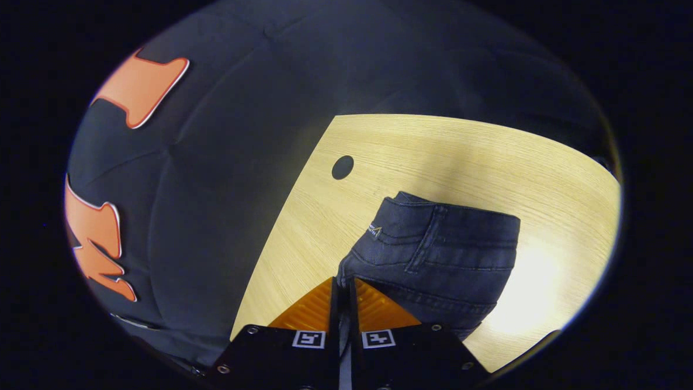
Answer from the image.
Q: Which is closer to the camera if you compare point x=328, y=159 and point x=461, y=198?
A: Between point x=328, y=159 and point x=461, y=198, the one more in the foreground is point x=461, y=198.
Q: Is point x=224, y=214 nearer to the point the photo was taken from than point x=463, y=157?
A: no
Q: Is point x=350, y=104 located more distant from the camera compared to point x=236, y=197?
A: yes
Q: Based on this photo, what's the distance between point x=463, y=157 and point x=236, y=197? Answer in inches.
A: The Euclidean distance from point x=463, y=157 to point x=236, y=197 measures 17.5 inches.
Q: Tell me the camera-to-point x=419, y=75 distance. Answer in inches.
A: Point x=419, y=75 is at a depth of 16.1 inches.
